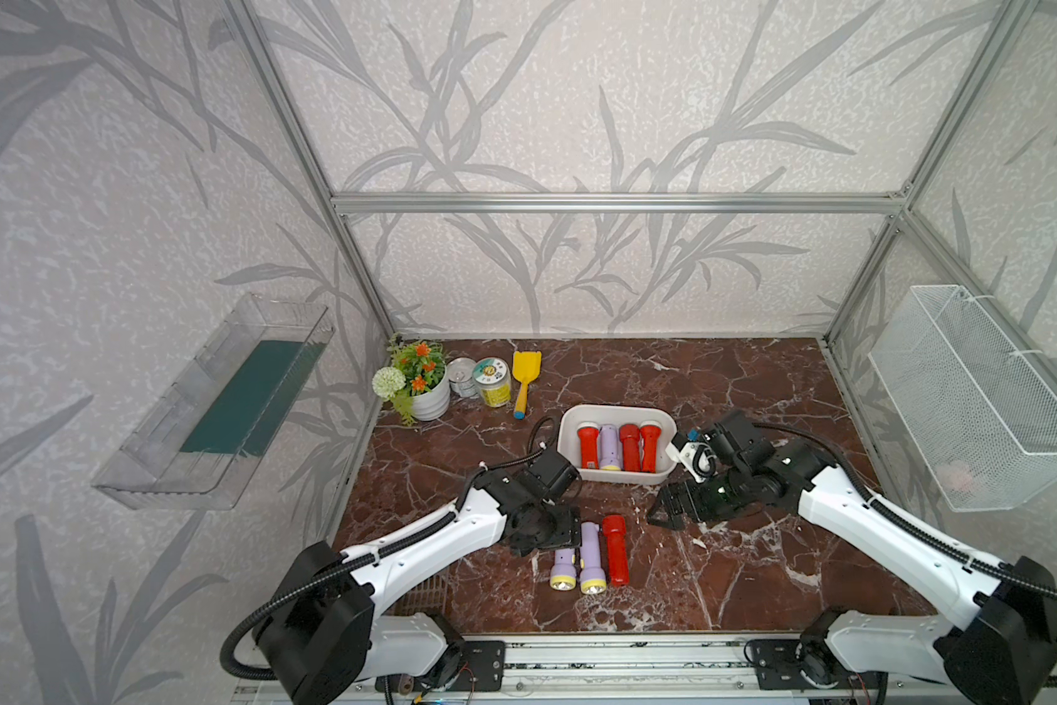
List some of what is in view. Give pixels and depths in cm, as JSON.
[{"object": "green yellow labelled can", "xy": [493, 375], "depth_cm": 104.4}, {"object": "silver tin can", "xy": [464, 381], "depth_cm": 107.1}, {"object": "yellow toy shovel", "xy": [526, 365], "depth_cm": 116.1}, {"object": "potted orange flower plant", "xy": [417, 382], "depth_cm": 96.9}]
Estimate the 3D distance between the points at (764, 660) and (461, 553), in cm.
55.0
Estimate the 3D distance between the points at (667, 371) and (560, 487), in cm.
57.4
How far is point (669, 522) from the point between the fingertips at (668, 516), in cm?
8.9
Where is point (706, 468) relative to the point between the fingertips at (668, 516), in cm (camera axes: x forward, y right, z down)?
-5.8, 4.8, -9.1
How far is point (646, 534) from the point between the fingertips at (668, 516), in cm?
15.1
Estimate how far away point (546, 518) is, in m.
0.698
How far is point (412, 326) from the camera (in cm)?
124.8
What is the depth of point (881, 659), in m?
0.568
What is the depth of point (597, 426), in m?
1.011
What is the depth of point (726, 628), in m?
0.794
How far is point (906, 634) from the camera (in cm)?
53.1
